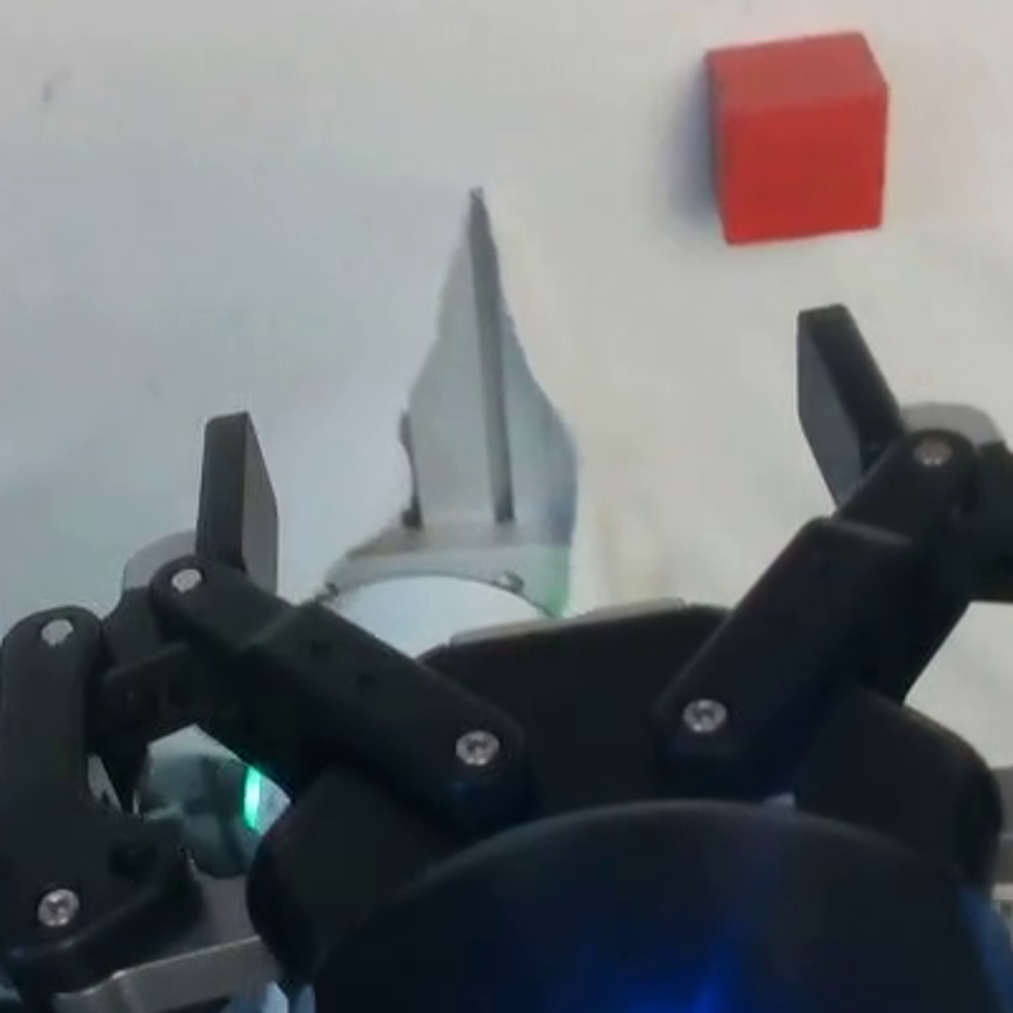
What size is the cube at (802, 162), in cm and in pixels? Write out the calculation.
True size ≈ 6.7 cm
Edge pixels: (789, 38), (811, 238)
Apparent size = √((811 − 789)² + (238 − 38)²) = 201 px
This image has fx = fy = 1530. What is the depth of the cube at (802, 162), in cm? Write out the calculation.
Distance = focal length × true size / apparent size = 1530 × 6.7 / 201 = 51.0 cm
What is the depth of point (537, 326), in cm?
58.6
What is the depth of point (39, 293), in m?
0.602
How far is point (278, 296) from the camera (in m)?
0.593
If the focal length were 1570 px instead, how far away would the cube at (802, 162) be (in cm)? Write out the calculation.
Distance = focal length × true size / apparent size = 1570 × 6.7 / 201 = 52.3 cm
